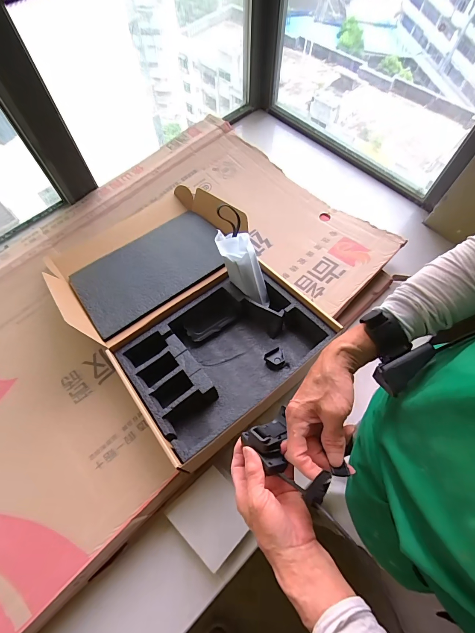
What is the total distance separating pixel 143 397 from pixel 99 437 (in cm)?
14.1

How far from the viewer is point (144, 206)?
33.82 inches

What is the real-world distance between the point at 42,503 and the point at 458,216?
1.090 meters

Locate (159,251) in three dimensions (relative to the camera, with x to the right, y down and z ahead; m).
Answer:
(-0.188, -0.156, 0.740)

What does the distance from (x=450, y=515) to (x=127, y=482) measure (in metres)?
0.485

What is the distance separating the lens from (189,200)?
835mm

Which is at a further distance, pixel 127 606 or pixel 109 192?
pixel 109 192

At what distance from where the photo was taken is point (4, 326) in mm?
710

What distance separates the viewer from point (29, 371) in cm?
67.8

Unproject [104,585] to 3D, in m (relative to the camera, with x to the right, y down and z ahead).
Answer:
(-0.235, 0.475, 0.547)

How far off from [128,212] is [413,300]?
0.744m

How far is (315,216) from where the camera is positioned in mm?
849

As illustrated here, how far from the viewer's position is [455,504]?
0.932ft

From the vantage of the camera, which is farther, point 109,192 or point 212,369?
point 109,192

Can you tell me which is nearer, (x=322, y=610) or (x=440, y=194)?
(x=322, y=610)

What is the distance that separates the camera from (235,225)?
1.986 ft

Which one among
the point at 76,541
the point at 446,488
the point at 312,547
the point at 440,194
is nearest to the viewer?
the point at 446,488

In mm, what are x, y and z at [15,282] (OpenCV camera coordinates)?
(-533, -81, 742)

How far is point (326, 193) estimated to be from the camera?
92.1 centimetres

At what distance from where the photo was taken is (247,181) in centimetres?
91.5

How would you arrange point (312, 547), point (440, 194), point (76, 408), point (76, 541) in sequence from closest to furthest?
point (312, 547)
point (76, 541)
point (76, 408)
point (440, 194)

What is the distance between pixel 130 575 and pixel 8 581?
192mm

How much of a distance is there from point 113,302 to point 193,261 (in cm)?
19.2
